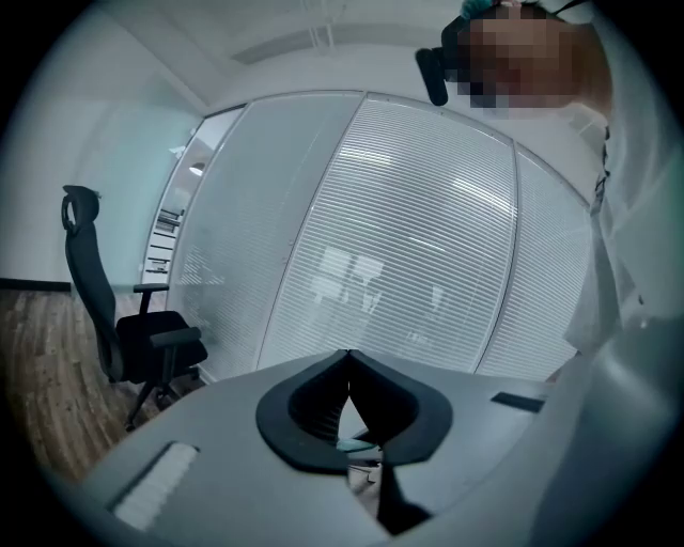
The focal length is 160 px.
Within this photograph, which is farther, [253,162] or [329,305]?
[253,162]

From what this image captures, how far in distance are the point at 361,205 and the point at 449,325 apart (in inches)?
28.39

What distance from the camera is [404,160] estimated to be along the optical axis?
0.75m

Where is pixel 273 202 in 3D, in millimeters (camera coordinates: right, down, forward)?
(-411, -405, 859)

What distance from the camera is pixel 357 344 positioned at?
722 millimetres

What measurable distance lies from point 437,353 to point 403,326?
0.735ft

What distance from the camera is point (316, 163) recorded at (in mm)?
830

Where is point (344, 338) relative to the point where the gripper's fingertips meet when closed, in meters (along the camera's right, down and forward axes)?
(-0.001, 0.267, 0.626)

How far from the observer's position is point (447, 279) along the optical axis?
26.67 inches

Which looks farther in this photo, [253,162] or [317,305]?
[253,162]

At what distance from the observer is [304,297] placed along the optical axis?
0.78 meters

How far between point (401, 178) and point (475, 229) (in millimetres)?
458

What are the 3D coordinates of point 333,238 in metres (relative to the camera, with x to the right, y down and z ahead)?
(-0.046, -0.161, 0.780)

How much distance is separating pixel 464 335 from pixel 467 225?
0.54 meters

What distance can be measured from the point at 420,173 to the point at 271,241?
0.88m

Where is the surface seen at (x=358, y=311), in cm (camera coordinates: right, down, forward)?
(7.1, 18.7, 73.5)

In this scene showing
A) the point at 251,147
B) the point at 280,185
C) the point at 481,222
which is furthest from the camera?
the point at 251,147

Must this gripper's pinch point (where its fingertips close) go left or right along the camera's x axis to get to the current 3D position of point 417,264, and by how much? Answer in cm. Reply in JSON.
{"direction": "right", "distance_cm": 33.5}

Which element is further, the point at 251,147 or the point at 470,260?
the point at 251,147

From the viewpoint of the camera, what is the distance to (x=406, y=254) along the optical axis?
0.72 m

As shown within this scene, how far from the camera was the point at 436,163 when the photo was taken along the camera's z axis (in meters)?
0.72

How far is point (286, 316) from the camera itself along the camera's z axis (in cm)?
79.2

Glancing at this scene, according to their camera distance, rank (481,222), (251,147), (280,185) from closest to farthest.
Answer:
(481,222)
(280,185)
(251,147)

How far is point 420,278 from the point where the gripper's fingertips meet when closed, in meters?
0.68

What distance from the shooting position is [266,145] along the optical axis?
0.92 meters

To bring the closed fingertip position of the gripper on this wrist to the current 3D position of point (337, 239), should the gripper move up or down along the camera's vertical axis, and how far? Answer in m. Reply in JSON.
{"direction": "up", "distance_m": 0.208}

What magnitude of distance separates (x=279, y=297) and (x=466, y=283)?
36.93 inches
